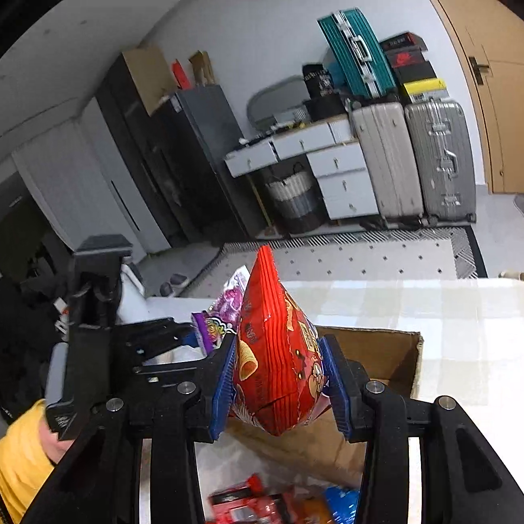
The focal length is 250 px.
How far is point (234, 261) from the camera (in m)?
2.11
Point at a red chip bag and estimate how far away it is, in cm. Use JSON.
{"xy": [280, 378], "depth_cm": 8.7}
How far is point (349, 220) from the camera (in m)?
1.90
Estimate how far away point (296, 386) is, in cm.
8.6
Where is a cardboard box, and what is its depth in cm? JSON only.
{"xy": [313, 440], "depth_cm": 27.9}
